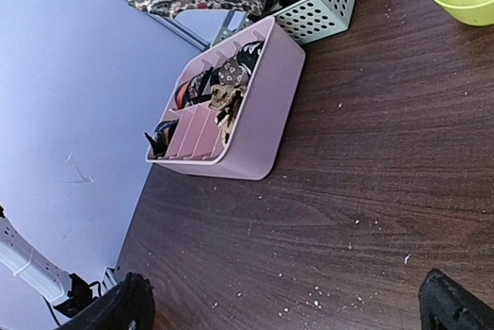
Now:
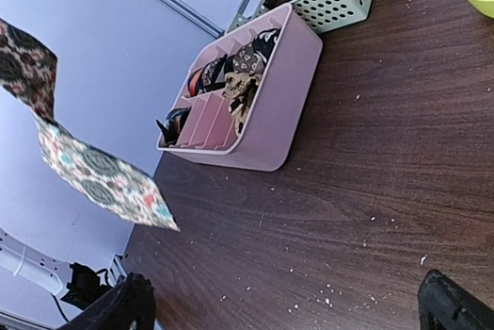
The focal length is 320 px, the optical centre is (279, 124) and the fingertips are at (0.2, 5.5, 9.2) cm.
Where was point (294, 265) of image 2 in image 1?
[282, 270]
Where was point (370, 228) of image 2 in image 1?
[354, 231]
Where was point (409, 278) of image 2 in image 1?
[394, 277]
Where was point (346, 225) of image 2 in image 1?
[332, 229]
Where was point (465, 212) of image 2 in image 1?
[445, 212]
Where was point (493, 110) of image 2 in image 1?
[470, 113]
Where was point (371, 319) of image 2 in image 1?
[359, 318]
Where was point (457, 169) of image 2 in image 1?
[437, 170]
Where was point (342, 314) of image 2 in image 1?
[330, 315]
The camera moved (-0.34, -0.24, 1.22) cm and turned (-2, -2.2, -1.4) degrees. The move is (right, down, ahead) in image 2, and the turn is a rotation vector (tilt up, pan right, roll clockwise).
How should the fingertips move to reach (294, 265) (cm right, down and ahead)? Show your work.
Same point in image 1: (282, 270)
Lens distortion: too large to triangulate
Depth ~ 32.3 cm
Right of the camera ~ 1.6 cm
Down from the camera ~ 15.2 cm
Offset = (right, down, depth) - fingertips = (1.6, 15.2, 32.3) - (0.2, 5.5, 9.2) = (1.4, 9.7, 23.1) cm
Between the fingers? no
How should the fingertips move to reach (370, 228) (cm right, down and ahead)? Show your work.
Same point in image 1: (354, 231)
Lens distortion: small
Without the rotation = (354, 231) rotated by (2, 2.2, 1.4) degrees = (364, 222)
Disparity in x = 364 - 370 = -6 px, too small to triangulate
Depth ~ 27.9 cm
Right of the camera ~ 8.4 cm
Down from the camera ~ 9.7 cm
Offset = (right, down, depth) - fingertips = (8.4, 9.7, 27.9) - (0.2, 5.5, 9.2) = (8.2, 4.2, 18.7) cm
Between the fingers? no
